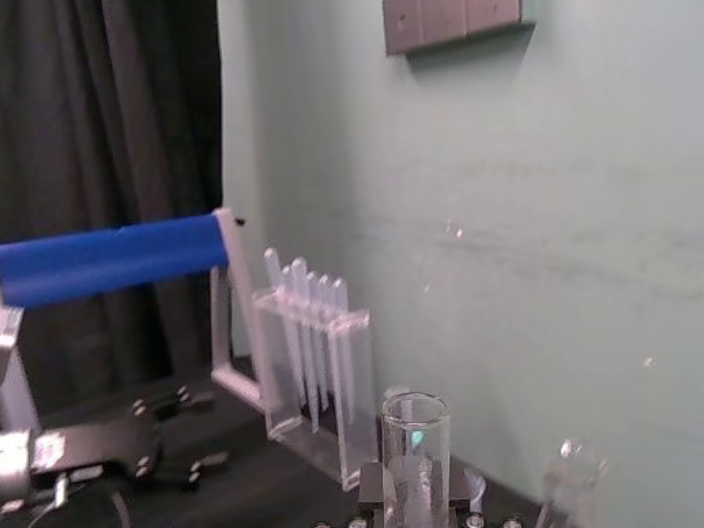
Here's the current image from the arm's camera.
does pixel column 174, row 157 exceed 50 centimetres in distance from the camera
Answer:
Yep
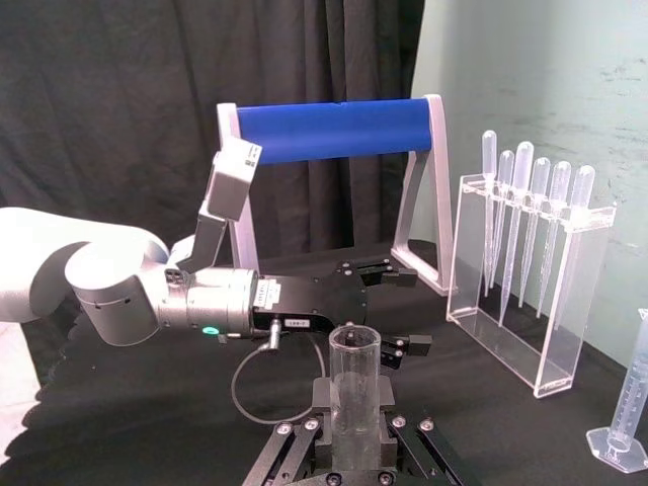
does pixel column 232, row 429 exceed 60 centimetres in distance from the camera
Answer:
Nope
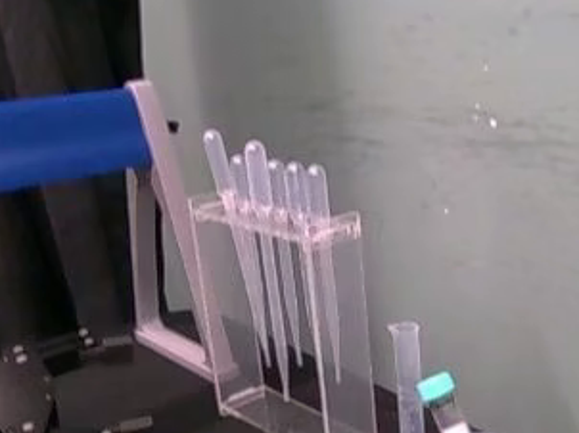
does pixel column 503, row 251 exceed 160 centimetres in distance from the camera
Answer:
Nope
